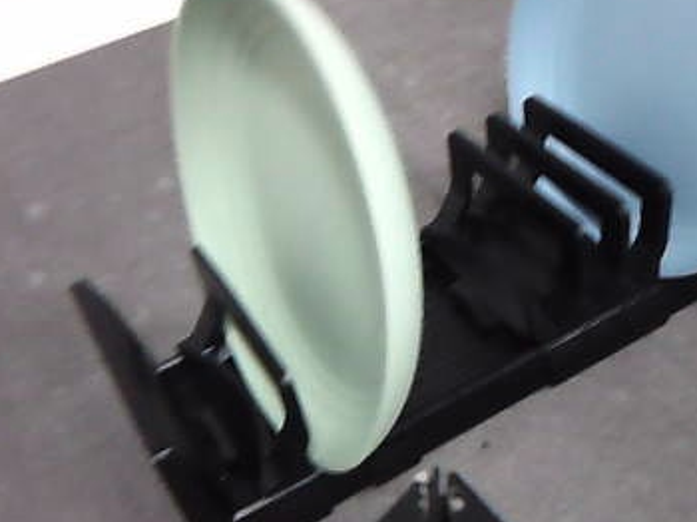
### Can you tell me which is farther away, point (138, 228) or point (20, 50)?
point (20, 50)

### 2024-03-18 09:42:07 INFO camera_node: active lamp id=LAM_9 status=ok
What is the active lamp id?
LAM_9

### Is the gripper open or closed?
It looks closed.

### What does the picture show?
A black rack on a grey surface holds a pale green plate, with a light blue plate at its far end.

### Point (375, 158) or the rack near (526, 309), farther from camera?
the rack near (526, 309)

